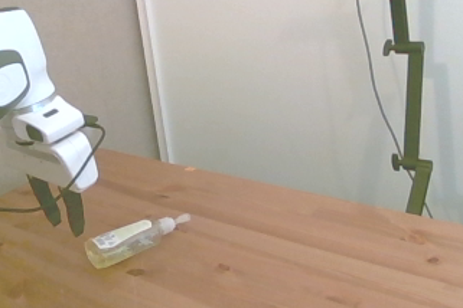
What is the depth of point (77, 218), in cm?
84.5
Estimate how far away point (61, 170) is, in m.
0.78
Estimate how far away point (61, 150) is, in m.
0.74
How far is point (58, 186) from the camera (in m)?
0.82
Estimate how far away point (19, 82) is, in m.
0.71
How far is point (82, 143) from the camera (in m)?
0.77
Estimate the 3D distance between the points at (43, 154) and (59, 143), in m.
0.06
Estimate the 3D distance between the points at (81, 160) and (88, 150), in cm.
1.7
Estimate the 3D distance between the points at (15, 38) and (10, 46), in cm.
1.4
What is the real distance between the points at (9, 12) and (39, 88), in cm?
10.9
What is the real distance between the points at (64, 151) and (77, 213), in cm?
14.1
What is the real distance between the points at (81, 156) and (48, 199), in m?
0.15
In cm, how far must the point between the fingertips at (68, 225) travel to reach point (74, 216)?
4.5
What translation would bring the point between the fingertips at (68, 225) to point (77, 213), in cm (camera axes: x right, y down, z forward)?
1.9, -2.5, -3.3
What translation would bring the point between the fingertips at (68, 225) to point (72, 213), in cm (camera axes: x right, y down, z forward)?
1.4, -2.6, -4.0
